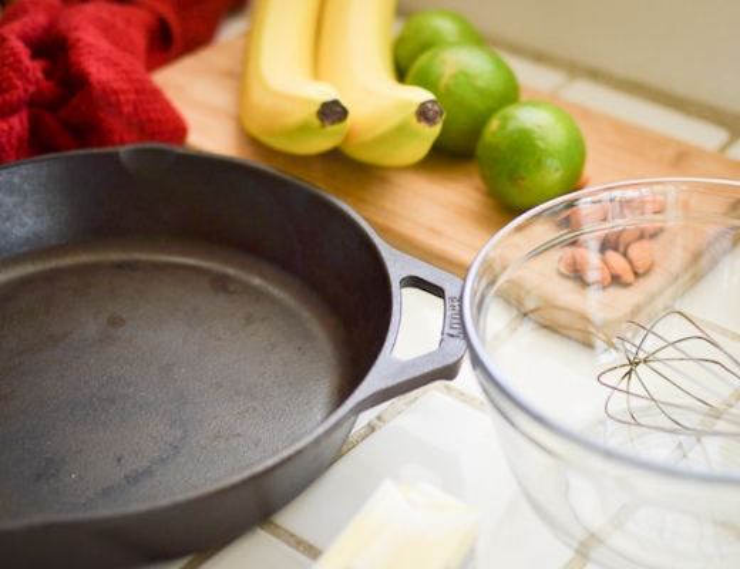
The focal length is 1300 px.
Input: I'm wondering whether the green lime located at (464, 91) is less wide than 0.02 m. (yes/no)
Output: No.
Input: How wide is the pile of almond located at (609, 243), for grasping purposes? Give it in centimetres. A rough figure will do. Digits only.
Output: 5
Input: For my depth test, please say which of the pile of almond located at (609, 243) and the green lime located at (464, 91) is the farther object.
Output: green lime
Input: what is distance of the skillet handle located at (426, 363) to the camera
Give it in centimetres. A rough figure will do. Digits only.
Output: 48
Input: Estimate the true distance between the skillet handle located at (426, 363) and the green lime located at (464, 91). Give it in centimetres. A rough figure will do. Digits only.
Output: 21
